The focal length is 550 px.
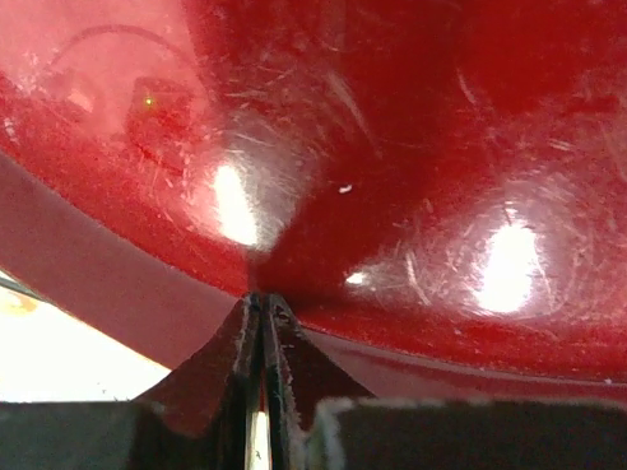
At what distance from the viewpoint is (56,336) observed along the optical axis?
9.24 inches

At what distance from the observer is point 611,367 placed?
0.117 meters

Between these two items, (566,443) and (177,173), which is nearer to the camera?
(566,443)

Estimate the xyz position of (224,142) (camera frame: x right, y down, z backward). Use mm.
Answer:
(-18, -19, -112)

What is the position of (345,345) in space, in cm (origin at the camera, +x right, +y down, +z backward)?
(0.8, 2.7, -13.8)

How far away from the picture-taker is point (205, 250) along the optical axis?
0.452ft

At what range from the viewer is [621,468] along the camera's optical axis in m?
0.033

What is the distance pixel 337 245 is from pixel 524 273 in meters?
0.038

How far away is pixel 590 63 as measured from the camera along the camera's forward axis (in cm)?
8.0

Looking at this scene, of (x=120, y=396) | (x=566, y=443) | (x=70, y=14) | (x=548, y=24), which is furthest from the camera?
(x=120, y=396)

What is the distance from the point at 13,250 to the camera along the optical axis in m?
0.137

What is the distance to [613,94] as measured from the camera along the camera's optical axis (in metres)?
0.082

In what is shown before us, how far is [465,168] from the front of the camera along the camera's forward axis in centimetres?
9.8

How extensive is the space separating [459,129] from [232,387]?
0.056 m

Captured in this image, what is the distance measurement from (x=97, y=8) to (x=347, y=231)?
66 mm

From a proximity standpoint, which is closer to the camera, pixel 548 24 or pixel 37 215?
pixel 548 24

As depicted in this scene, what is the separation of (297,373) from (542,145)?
0.053m

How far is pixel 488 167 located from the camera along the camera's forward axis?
97 millimetres

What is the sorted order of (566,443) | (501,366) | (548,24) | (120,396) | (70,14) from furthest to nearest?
(120,396) → (501,366) → (70,14) → (548,24) → (566,443)

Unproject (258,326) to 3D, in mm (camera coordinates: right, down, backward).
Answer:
(-12, 19, -116)

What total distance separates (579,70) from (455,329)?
0.063 m

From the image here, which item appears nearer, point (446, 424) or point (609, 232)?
point (446, 424)
